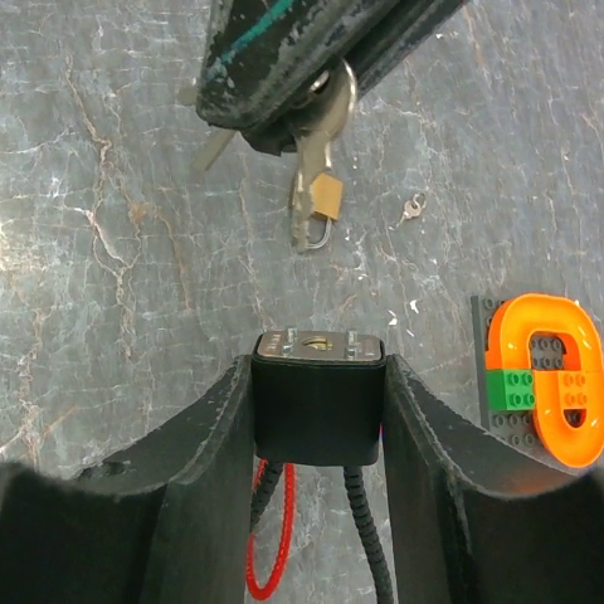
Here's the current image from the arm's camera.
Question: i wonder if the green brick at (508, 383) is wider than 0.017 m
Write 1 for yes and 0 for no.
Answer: 1

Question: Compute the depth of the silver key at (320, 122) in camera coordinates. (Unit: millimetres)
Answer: I'd say 92 mm.

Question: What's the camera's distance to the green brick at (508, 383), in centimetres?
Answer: Somewhere near 42.3 cm.

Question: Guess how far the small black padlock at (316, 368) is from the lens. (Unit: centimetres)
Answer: About 13.1 cm from the camera.

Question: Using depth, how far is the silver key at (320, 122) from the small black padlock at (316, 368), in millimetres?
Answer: 60 mm

